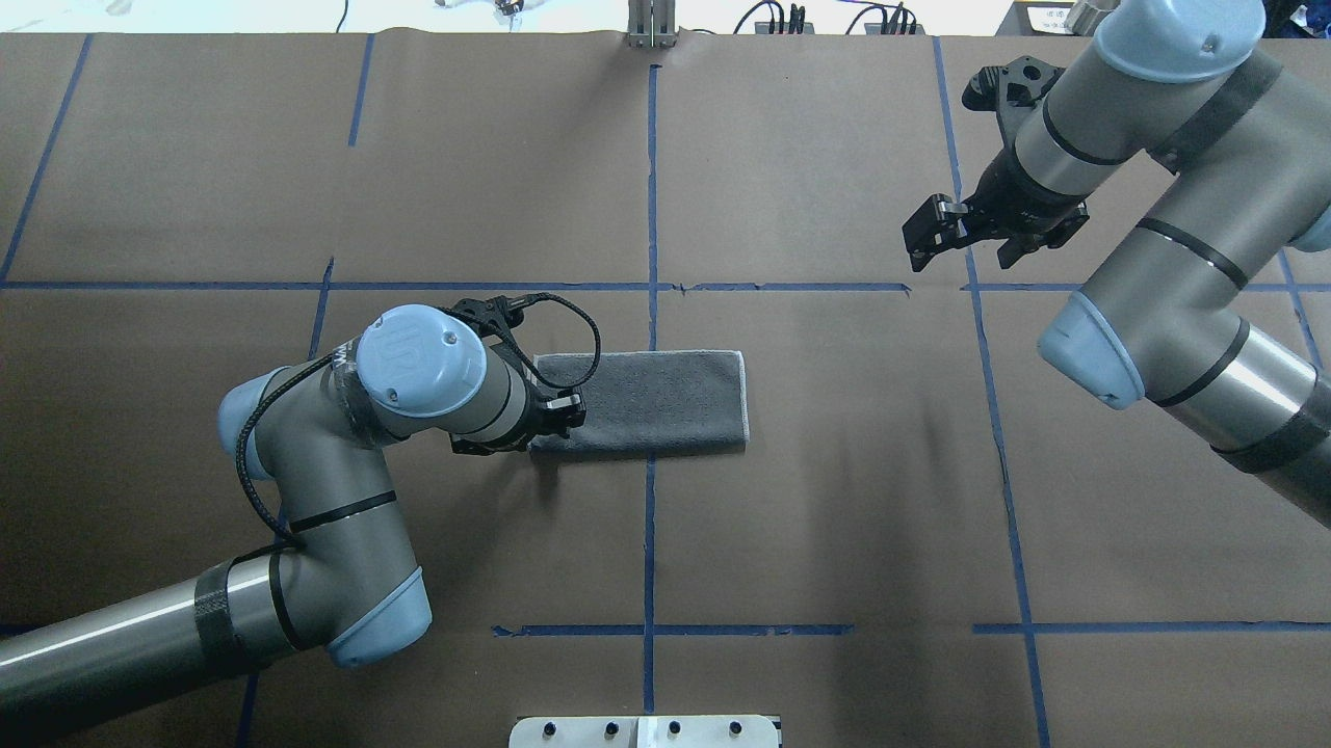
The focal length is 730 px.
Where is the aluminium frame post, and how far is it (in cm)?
(651, 23), 99.1 cm
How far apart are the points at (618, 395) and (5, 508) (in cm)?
67.5
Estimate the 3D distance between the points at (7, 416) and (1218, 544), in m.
1.357
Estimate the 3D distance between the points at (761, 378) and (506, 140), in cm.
47.2
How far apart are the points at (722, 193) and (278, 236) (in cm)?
56.9
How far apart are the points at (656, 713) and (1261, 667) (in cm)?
62.9
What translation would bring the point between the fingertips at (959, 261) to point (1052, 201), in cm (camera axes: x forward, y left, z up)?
-15.9, -0.9, 2.2
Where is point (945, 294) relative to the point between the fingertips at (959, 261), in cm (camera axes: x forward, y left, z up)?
17.0, -5.1, -1.5
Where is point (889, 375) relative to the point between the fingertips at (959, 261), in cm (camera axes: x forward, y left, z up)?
13.5, 2.9, -11.4
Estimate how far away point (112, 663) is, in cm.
47.0
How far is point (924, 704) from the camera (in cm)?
73.5
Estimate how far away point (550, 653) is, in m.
0.746
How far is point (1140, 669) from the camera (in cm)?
74.9
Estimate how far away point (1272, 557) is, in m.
0.790
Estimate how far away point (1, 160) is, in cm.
94.7
